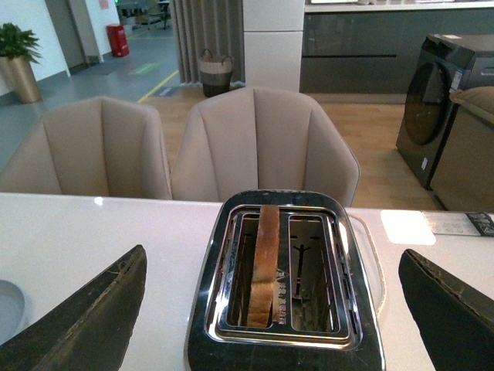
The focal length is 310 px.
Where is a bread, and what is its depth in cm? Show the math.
Location: (268, 263)
Opposite edges: (254, 265), (276, 267)
Size in pixels = sqrt((276 - 254)^2 + (267 - 265)^2) = 22 px
Real size: about 1.8 cm
Depth = focal length * real size / size in pixels = 310 * 1.8 / 22 = 25.4 cm
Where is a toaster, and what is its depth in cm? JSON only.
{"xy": [283, 340], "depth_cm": 22.4}
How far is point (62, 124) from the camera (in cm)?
82.4
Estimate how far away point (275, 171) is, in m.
0.88
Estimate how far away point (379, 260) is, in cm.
53.3
